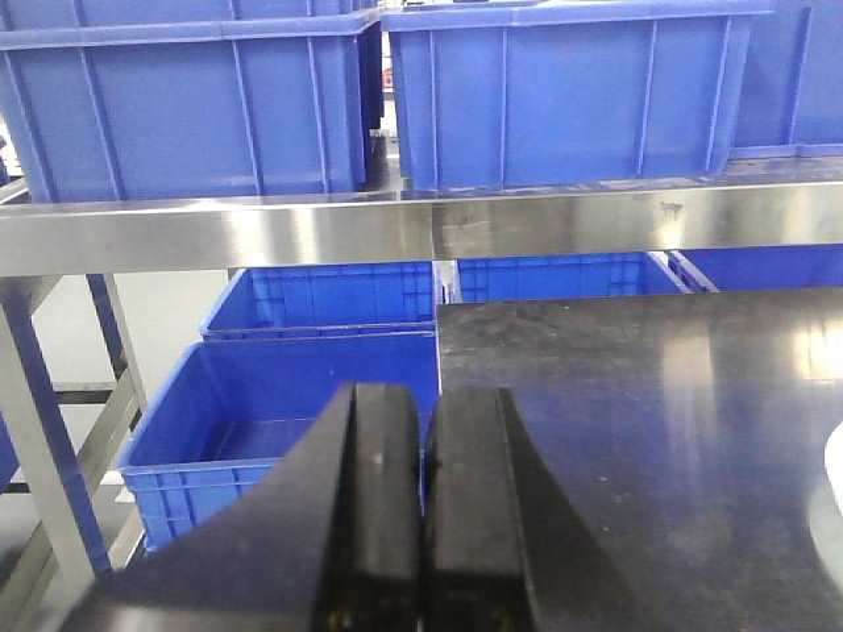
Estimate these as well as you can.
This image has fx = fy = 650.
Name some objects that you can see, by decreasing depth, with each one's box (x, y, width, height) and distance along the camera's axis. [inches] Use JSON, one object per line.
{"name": "blue plastic bin", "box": [458, 253, 230, 50], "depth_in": 55.4}
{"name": "blue plastic bin", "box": [200, 262, 235, 79], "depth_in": 55.1}
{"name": "blue plastic bin", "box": [119, 333, 320, 217], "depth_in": 43.6}
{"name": "blue plastic bin", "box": [732, 0, 111, 158], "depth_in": 28.3}
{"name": "blue plastic bin", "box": [382, 0, 389, 188], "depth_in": 24.7}
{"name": "blue plastic bin", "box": [0, 0, 381, 201], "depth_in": 23.3}
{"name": "metal shelf rack", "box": [0, 158, 843, 474], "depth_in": 23.1}

